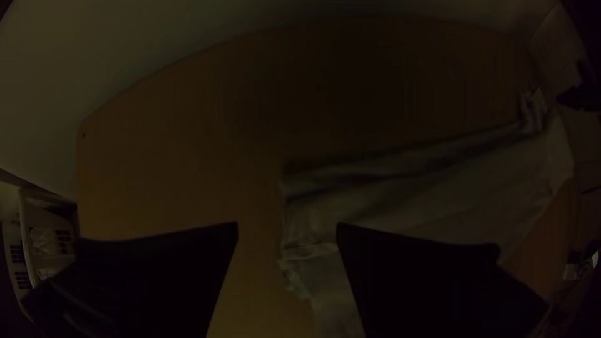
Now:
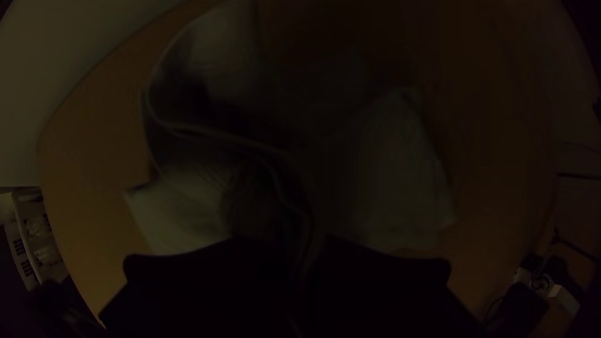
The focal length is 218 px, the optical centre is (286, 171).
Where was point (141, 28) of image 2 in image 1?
[307, 19]
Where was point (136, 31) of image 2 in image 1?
[301, 20]
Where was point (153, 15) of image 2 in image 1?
[316, 13]
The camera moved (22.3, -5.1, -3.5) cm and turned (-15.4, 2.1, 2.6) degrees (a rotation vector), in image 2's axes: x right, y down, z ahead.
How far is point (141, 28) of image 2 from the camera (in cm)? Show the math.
Same point in image 1: (307, 19)
Lens distortion: too large to triangulate
Depth by eye ≈ 21.0 cm
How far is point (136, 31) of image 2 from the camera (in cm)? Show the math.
Same point in image 1: (301, 20)
Lens distortion: too large to triangulate
Depth by eye ≈ 20.9 cm
